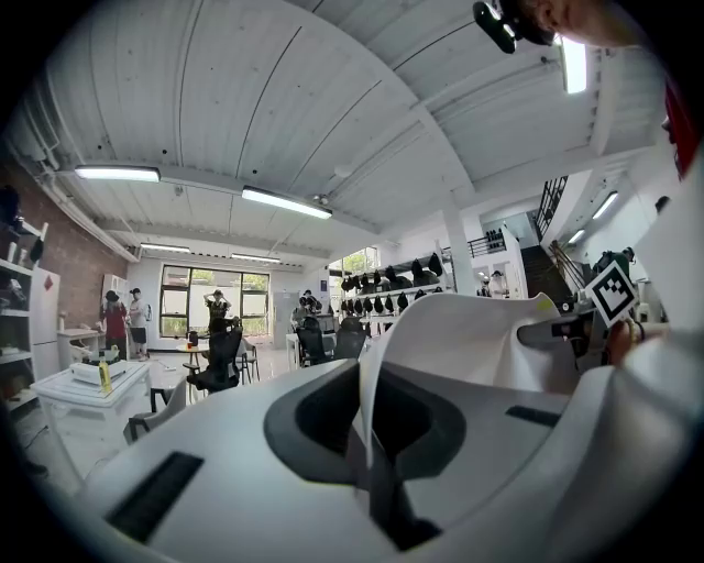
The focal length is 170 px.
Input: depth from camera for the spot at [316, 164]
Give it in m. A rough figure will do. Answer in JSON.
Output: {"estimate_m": 1.7}
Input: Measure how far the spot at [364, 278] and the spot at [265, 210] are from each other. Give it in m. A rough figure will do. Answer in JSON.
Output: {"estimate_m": 2.1}
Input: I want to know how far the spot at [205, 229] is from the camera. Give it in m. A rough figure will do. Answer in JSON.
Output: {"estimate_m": 2.6}
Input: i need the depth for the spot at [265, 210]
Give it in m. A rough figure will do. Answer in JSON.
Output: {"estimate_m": 2.5}
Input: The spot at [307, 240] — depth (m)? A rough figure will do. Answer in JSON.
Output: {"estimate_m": 3.8}
